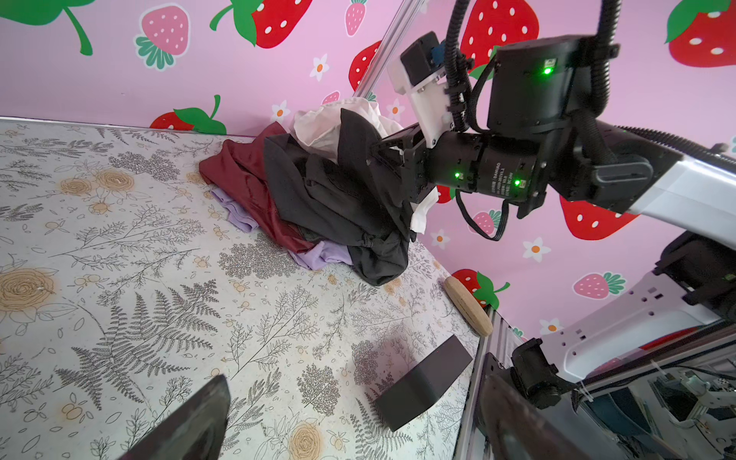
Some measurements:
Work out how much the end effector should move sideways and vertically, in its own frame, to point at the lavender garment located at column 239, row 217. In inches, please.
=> Left by 7.7 inches, down by 2.9 inches
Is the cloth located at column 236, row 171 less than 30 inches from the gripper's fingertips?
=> Yes
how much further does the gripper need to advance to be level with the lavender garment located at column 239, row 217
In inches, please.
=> About 13.5 inches
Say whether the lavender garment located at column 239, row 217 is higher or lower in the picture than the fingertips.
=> Higher
